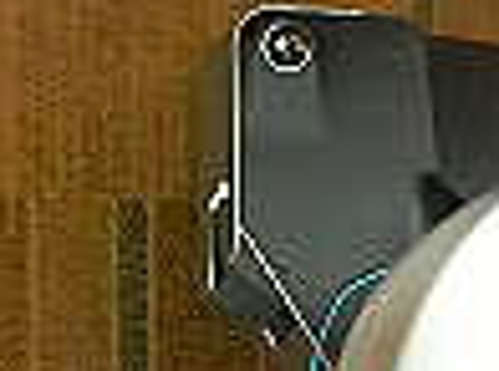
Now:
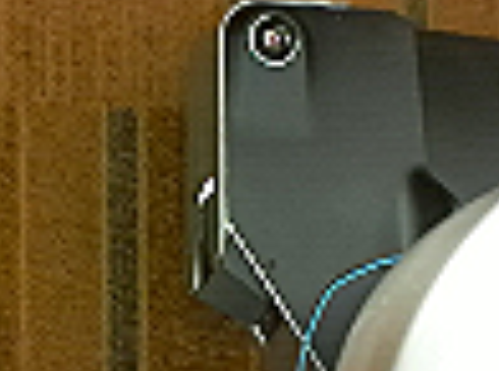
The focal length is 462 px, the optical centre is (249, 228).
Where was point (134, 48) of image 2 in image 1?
[145, 139]
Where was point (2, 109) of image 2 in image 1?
[13, 205]
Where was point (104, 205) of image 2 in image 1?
[114, 298]
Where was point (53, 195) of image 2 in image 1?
[63, 290]
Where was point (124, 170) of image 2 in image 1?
[134, 262]
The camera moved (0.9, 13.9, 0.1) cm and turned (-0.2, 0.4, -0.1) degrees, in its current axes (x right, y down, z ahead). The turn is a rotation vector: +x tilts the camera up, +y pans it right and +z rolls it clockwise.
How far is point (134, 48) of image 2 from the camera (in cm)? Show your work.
Match in image 1: (145, 139)
Lens distortion: small
With the camera's turn undone = (145, 139) rotated by (0.2, -0.4, 0.1) degrees = (142, 137)
Parallax in y = 137 - 48 = 89 px
Pixels from centre = 137 - 228 = -91 px
Depth = (focal length * move down - pixels from centre * move ahead) / parallax = (462 * 13.9 - (-91) * 0.1) / 89 = (6421.8 - (-9.1)) / 89 = 6430.9 / 89 = 72.3 cm
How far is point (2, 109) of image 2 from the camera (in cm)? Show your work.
Match in image 1: (13, 205)
Lens distortion: small
With the camera's turn undone = (13, 205) rotated by (0.2, -0.4, 0.1) degrees = (9, 203)
Parallax in y = 203 - 109 = 94 px
Pixels from centre = 203 - 228 = -25 px
Depth = (focal length * move down - pixels from centre * move ahead) / parallax = (462 * 13.9 - (-25) * 0.1) / 94 = (6421.8 - (-2.5)) / 94 = 6424.3 / 94 = 68.3 cm
